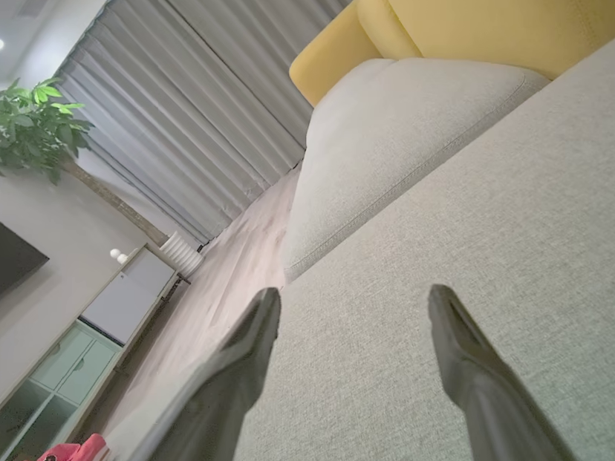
[INFO] less depth (the point at <87, 394> vs the point at <92, 218>): the point at <87, 394>
[INFO] less depth (the point at <576, 128> vs the point at <187, 33>): the point at <576, 128>
[INFO] less depth (the point at <85, 397> vs the point at <426, 97>): the point at <426, 97>
